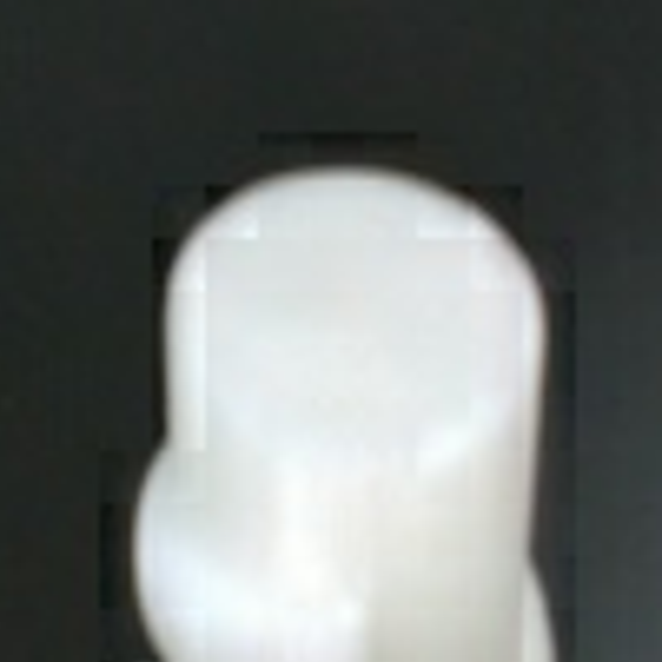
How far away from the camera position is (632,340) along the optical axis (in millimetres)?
107

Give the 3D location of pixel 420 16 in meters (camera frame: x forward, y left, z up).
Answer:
(0.106, -0.009, 0.018)

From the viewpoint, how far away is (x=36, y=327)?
0.392ft

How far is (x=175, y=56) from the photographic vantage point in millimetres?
111

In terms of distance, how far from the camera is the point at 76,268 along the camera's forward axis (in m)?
0.117

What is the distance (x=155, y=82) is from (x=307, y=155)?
0.056 feet

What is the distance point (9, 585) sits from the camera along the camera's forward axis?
12.6 cm

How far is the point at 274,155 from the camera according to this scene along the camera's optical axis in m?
0.111

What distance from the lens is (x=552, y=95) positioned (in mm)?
104

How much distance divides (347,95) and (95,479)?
0.130 feet

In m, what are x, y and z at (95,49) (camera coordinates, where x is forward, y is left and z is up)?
(0.113, 0.026, 0.017)

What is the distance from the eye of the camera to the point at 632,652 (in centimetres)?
11.2

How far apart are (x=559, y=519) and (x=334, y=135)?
33mm

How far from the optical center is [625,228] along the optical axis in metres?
0.105

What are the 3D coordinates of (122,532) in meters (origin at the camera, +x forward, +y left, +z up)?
(0.122, 0.025, -0.013)
